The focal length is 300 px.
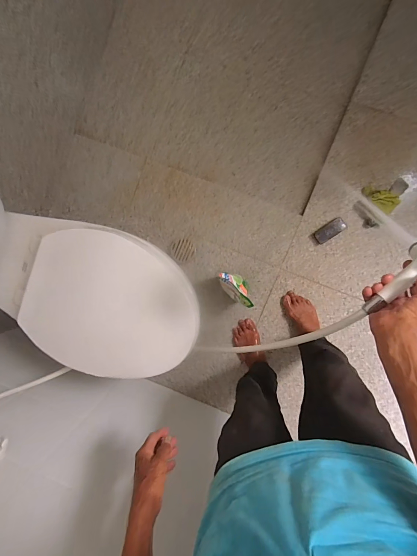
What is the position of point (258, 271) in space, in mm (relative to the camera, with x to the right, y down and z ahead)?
(181, -24, 1076)

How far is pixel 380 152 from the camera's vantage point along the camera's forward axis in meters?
0.998

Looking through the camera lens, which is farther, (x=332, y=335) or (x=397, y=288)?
(x=332, y=335)

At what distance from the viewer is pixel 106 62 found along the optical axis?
3.559 ft

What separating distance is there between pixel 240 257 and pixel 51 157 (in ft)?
2.471

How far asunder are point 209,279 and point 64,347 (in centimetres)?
53.7

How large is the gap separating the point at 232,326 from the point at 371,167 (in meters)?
0.727

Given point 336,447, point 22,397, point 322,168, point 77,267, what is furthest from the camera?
point 322,168

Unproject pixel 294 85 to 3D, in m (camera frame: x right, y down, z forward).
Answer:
(0.298, -0.672, 1.028)

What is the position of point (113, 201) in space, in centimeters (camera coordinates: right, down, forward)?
(-36.1, -29.1, 111.9)

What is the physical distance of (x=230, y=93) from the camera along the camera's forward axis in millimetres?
1077

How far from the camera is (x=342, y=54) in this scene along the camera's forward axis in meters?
1.003

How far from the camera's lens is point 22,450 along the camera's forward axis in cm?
68.3

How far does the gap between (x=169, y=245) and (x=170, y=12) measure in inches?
32.48

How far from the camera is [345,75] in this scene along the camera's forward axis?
1.007 m

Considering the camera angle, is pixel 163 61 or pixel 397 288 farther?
pixel 163 61

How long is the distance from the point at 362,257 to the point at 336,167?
1.057 ft

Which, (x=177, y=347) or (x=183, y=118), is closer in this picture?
(x=177, y=347)

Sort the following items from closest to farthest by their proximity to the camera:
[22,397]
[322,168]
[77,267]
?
[77,267], [22,397], [322,168]

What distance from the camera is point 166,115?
1.097 metres

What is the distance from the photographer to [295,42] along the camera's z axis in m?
1.009

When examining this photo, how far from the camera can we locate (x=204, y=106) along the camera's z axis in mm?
1085

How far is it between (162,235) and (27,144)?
50.8cm
